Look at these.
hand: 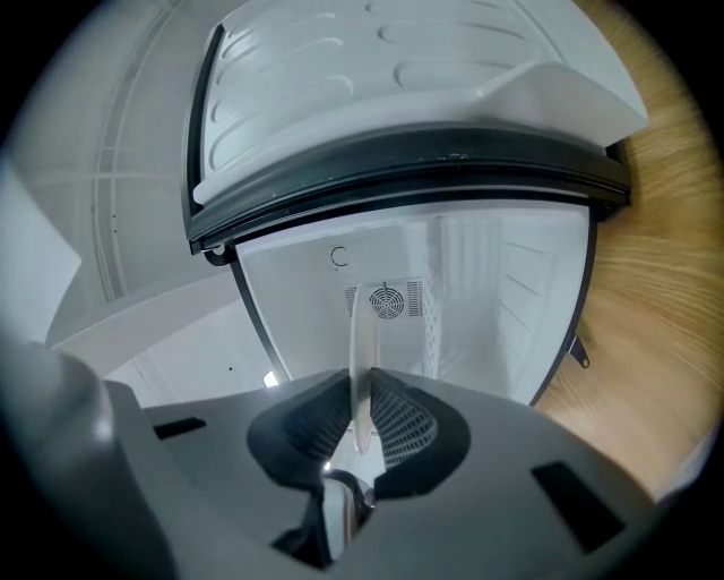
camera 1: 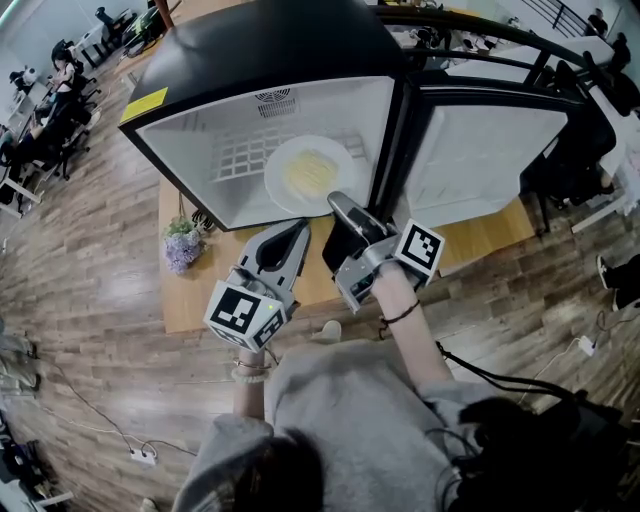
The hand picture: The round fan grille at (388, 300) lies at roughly 38.5 cm from the camera.
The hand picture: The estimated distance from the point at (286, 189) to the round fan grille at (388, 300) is 32.3 cm.
